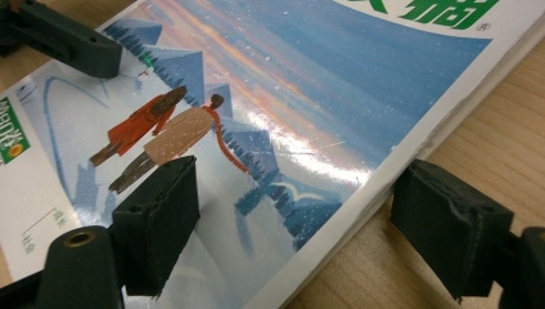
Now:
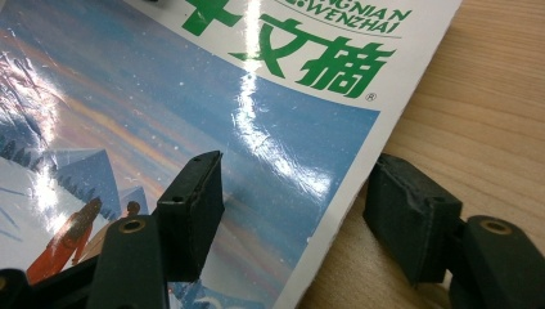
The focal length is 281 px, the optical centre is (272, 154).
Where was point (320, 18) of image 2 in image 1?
out of view
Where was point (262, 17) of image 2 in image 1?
out of view
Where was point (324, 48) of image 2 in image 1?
out of view
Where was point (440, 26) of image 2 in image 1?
out of view
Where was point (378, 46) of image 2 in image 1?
out of view
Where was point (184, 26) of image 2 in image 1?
out of view
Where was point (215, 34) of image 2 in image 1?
out of view
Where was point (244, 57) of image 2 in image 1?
out of view
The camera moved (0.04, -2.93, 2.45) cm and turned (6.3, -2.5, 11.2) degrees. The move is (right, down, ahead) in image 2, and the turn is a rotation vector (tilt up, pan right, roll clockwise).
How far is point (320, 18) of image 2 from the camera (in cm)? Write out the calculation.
Match in image 1: out of view, so can't triangulate
Estimated depth ≈ 13.1 cm
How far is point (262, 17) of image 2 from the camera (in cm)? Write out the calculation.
Match in image 1: out of view, so can't triangulate
Estimated depth ≈ 14.2 cm
